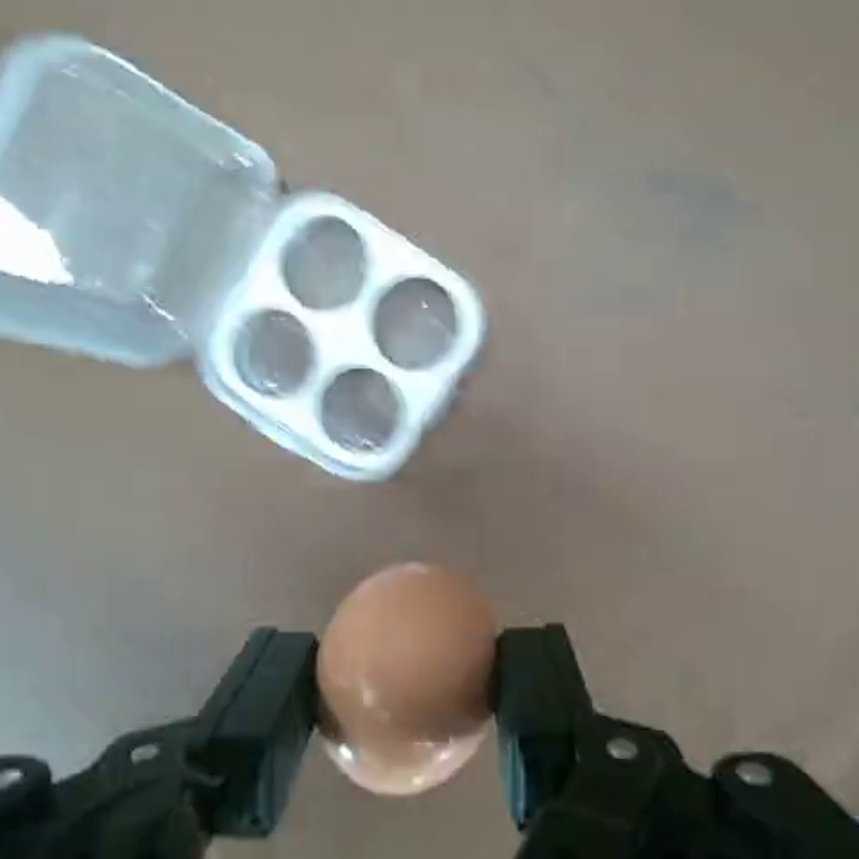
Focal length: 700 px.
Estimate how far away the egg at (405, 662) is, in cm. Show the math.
Real size ≈ 4.2 cm
Opposite edges: (393, 795), (414, 563)
Size in pixels = √((414 - 393)² + (795 - 563)²) = 233 px
Depth = focal length · real size / size in pixels = 700 · 4.2 / 233 = 12.6 cm
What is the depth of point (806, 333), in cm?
32.1
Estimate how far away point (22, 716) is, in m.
0.387
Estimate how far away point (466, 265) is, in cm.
32.3
